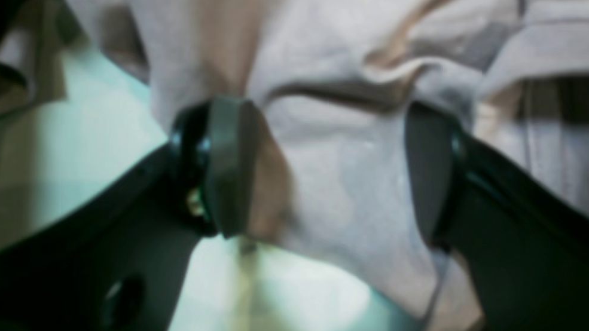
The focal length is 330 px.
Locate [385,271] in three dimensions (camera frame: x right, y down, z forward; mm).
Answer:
(29, 34, 103)

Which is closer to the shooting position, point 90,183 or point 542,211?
point 542,211

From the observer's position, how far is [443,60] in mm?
100

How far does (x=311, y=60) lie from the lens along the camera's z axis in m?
0.10

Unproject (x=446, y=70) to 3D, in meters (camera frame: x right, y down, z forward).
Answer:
(0.049, -0.031, 0.100)

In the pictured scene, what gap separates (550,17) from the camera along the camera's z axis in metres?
0.09

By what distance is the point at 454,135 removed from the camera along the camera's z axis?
0.246 feet

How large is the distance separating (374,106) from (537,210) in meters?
0.06

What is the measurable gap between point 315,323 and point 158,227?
0.08 meters

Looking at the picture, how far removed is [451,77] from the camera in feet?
0.33

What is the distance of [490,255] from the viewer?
0.231 ft

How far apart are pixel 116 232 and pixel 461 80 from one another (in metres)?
0.10

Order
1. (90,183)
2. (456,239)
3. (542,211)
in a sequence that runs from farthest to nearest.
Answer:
1. (90,183)
2. (456,239)
3. (542,211)

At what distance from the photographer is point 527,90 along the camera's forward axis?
0.319 ft

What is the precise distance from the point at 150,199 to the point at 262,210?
0.04m

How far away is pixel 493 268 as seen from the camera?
0.230 ft

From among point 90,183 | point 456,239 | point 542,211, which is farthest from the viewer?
point 90,183

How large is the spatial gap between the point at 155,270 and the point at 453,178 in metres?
0.07

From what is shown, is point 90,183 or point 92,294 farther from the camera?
point 90,183

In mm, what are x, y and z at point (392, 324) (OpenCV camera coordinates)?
(37, 60, 123)

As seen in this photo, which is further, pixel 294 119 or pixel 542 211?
pixel 294 119

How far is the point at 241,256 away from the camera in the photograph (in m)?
0.12

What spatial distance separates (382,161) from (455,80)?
0.04m
